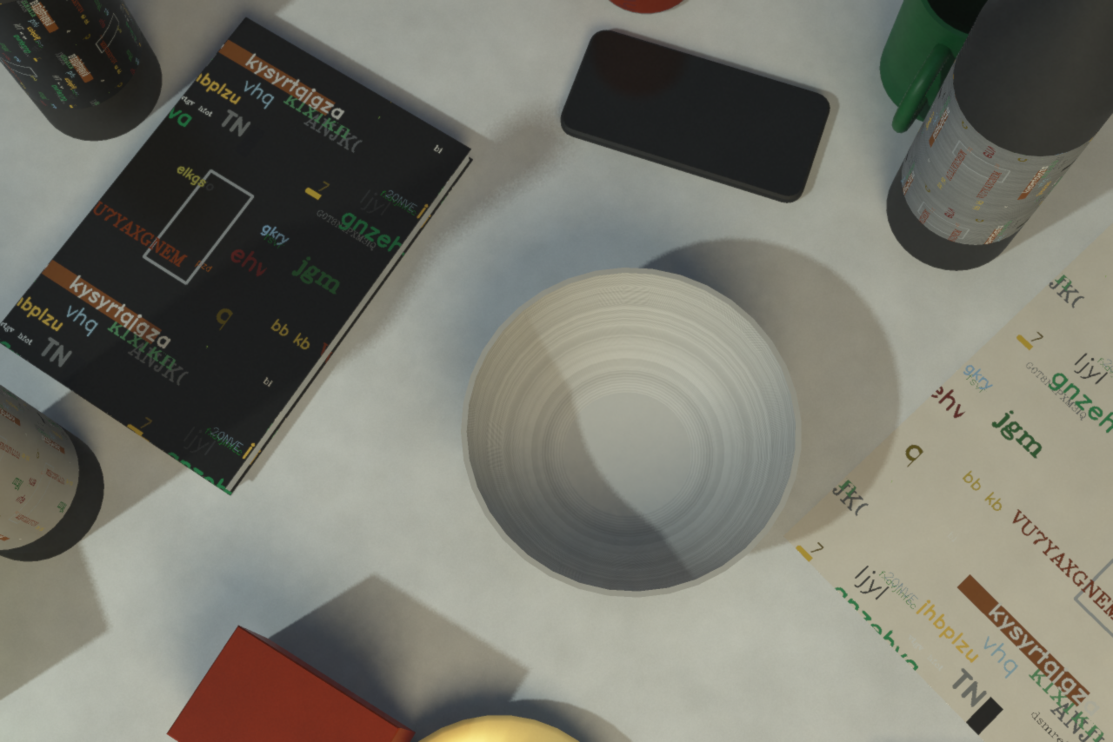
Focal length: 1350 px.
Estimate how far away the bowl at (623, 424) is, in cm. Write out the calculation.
Actual size ≈ 17.5 cm
Endpoints: (512, 313), (750, 551)
Apparent size = √((750 - 512)² + (551 - 313)²) = 337 px
Distance from the camera = focal length · actual size / apparent size = 1350 · 17.5 / 337 = 70.1 cm
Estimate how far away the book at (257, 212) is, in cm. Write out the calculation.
Actual size ≈ 24.2 cm
Endpoints: (110, 416), (353, 80)
Apparent size = √((353 - 110)² + (416 - 80)²) = 415 px
Distance from the camera = focal length · actual size / apparent size = 1350 · 24.2 / 415 = 78.7 cm
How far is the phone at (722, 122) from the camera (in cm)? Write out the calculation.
Actual size ≈ 15.0 cm
Endpoints: (576, 77), (816, 152)
Apparent size = √((816 - 576)² + (152 - 77)²) = 251 px
Distance from the camera = focal length · actual size / apparent size = 1350 · 15.0 / 251 = 80.7 cm
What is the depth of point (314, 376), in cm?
77.0
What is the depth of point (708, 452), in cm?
74.8
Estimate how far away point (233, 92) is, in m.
0.808
